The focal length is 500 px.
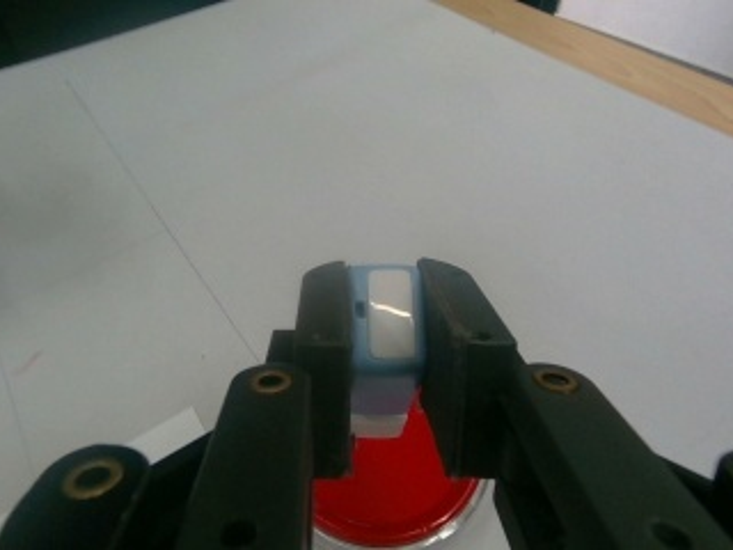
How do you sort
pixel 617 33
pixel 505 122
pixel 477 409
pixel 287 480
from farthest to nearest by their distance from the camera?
pixel 617 33
pixel 505 122
pixel 477 409
pixel 287 480

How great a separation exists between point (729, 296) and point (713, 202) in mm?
65

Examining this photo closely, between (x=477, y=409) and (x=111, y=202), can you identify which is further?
(x=111, y=202)

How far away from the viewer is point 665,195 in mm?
273

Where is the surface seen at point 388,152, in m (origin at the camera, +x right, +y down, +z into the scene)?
(0.013, -0.073, 0.299)

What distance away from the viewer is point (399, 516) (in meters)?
0.16

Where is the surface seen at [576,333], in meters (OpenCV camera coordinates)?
(0.089, 0.025, 0.217)

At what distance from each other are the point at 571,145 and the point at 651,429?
17.5cm

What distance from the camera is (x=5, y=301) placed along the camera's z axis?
22.8 cm

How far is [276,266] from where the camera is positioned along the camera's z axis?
0.24 metres

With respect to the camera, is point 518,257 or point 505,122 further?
point 505,122

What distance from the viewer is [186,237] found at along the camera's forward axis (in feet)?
0.84

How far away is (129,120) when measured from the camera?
0.32 meters

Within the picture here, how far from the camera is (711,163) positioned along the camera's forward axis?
28.9 cm

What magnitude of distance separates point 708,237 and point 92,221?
0.32 m

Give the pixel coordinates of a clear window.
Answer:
(385, 328)

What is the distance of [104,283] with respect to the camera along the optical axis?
23.5 cm

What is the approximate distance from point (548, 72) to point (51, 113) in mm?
348
